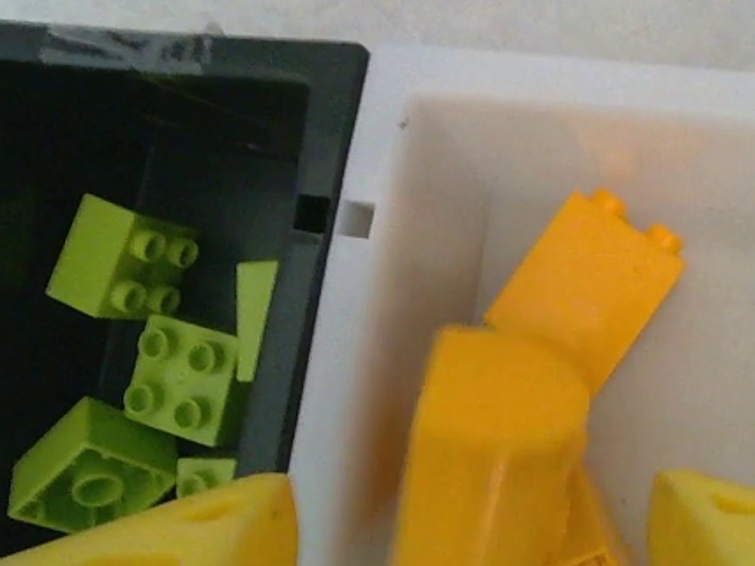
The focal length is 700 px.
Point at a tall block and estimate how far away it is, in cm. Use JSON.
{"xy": [583, 290], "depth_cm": 16.1}
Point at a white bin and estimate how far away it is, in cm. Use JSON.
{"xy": [644, 104], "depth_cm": 12.0}
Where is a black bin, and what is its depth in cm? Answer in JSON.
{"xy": [133, 55], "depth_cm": 14.8}
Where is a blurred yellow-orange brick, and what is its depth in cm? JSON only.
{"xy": [485, 475], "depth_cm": 11.5}
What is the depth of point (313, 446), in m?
0.13
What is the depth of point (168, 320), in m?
0.20
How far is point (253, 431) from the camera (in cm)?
13.0
